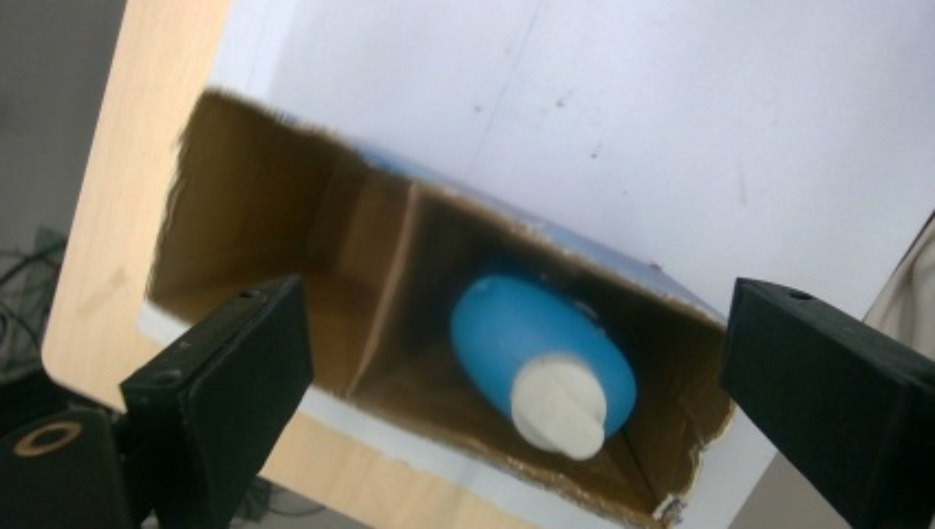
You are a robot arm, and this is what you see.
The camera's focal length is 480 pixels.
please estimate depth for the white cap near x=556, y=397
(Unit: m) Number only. 0.164
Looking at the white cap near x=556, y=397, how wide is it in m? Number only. 0.032
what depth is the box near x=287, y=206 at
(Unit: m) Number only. 0.311
